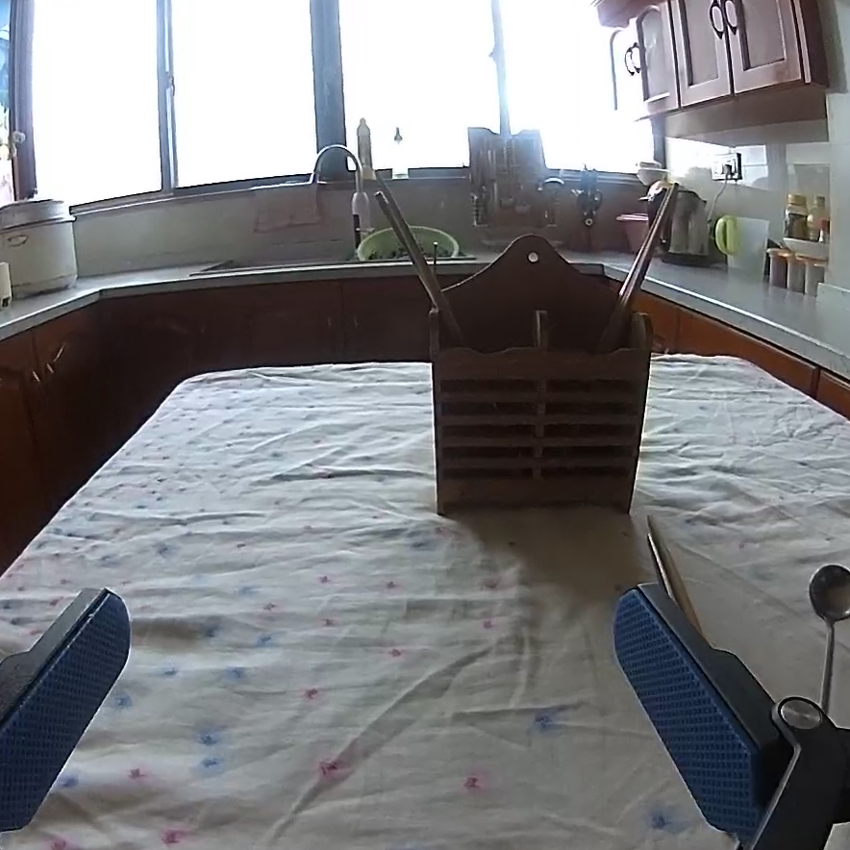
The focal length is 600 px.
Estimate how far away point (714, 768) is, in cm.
6.4
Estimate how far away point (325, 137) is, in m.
2.10
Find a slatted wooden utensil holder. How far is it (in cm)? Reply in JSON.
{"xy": [536, 414], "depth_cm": 37.7}
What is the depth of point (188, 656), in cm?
27.7
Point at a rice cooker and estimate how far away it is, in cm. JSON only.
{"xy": [34, 228], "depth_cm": 153.9}
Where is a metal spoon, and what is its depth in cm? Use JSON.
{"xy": [835, 587], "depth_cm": 25.2}
